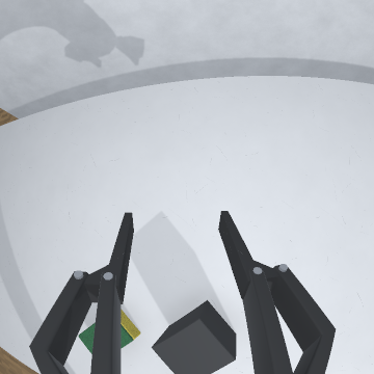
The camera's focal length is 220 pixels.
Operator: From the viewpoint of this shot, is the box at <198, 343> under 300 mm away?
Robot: Yes.
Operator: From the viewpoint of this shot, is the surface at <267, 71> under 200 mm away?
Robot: No.
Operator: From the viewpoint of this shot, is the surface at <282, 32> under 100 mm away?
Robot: No.
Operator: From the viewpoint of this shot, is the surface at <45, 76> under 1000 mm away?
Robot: Yes.
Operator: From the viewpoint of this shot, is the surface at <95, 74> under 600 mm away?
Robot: Yes.
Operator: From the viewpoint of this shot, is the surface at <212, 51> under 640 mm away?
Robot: Yes.
